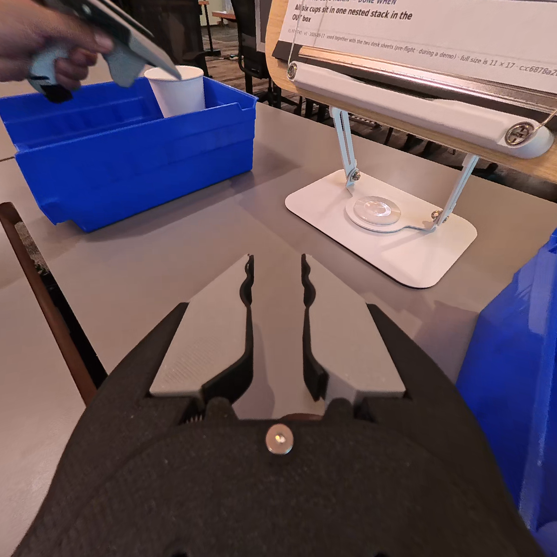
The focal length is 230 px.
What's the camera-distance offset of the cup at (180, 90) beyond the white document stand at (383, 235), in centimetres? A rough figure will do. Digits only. 5
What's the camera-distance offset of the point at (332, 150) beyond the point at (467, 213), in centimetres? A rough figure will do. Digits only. 13
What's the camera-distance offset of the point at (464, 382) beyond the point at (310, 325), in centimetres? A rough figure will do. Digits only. 9
